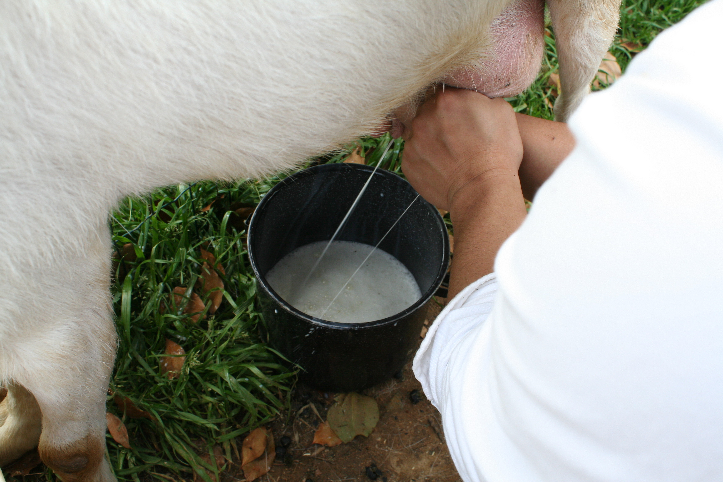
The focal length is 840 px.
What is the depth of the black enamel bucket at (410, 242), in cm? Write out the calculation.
Endpoints: (348, 163), (348, 391)
True size ≈ 21.0 cm
Size in pixels = 391 - 163 = 228 px
Distance from the camera = focal length × true size / size in pixels = 840 × 21.0 / 228 = 77.4 cm
